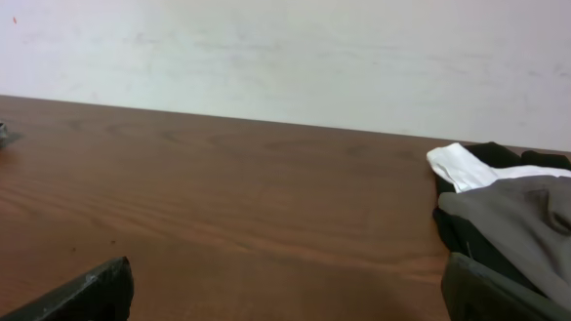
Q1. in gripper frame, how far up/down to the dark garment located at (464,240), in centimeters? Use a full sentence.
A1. For the arm to point straight at the dark garment located at (464,240), its up/down shift in gripper coordinates is 13 cm down.

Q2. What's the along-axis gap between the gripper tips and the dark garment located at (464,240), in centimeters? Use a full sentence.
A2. Ignoring sideways offset, the dark garment located at (464,240) is ahead of the fingertips along the gripper's axis by 18 cm.

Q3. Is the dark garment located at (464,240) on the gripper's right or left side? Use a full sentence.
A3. Relative to the gripper, the dark garment located at (464,240) is on the right.

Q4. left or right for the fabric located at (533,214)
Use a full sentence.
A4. Relative to the end effector, the fabric located at (533,214) falls on the right.

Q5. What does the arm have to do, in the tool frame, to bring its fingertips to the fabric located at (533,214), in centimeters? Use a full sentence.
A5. In the gripper's frame, the offset from the fingertips to the fabric located at (533,214) is 25 cm right, 11 cm down and 20 cm forward.

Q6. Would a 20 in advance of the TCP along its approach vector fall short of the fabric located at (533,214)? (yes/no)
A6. no

